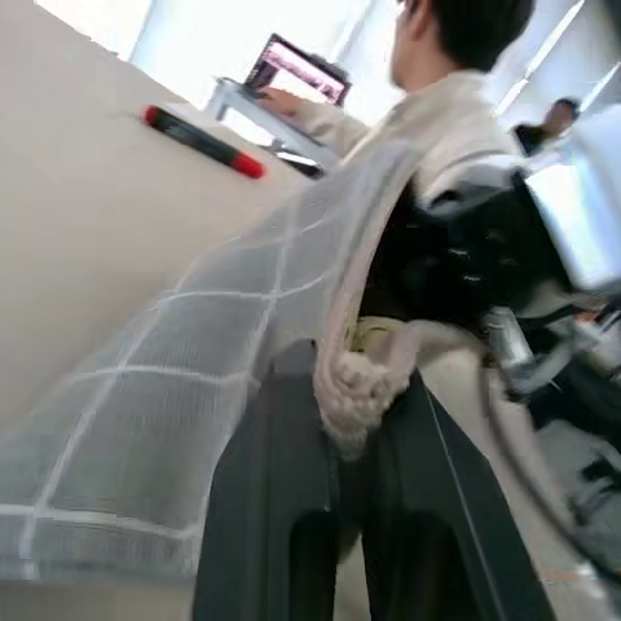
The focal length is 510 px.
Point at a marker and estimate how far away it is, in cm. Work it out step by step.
Location: (159, 119)
Edges: (145, 112), (263, 174)
Size in pixels = sqrt((263 - 145)^2 + (174 - 112)^2) = 133 px
Actual size ≈ 13.5 cm
Depth = focal length * actual size / size in pixels = 510 * 13.5 / 133 = 51.8 cm
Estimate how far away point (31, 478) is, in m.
0.116
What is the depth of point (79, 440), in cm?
12.4
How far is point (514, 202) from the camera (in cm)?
15.8
